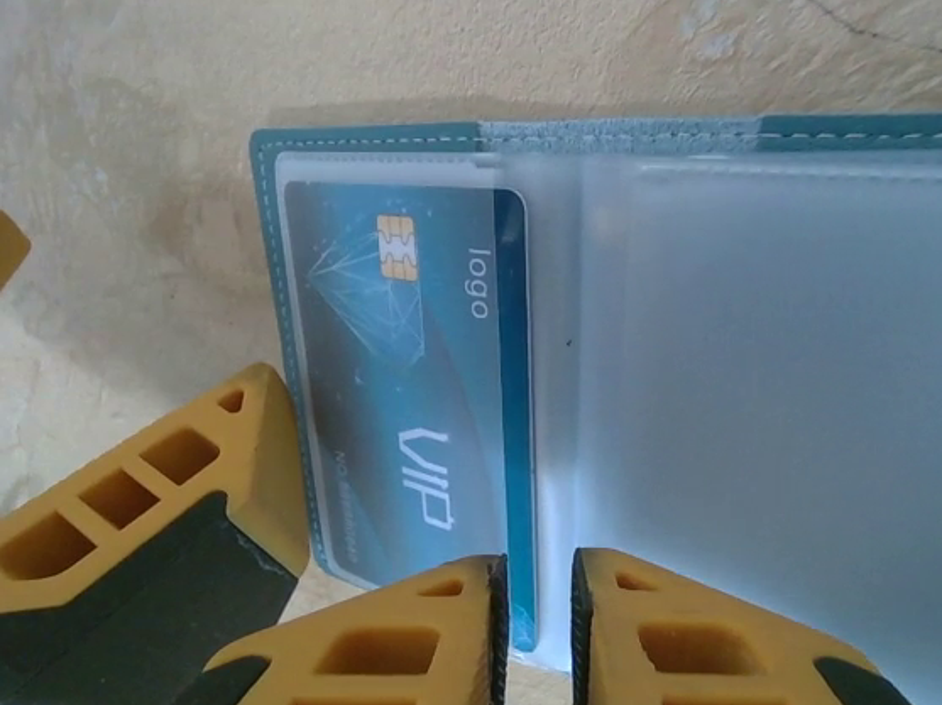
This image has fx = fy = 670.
Of two statements, 'the card holder at pixel 805,399 is left of the centre' and 'the card holder at pixel 805,399 is right of the centre', which is false, the first or the second? -> the first
If the camera panned right, would the card holder at pixel 805,399's distance from the centre of the view grow? -> no
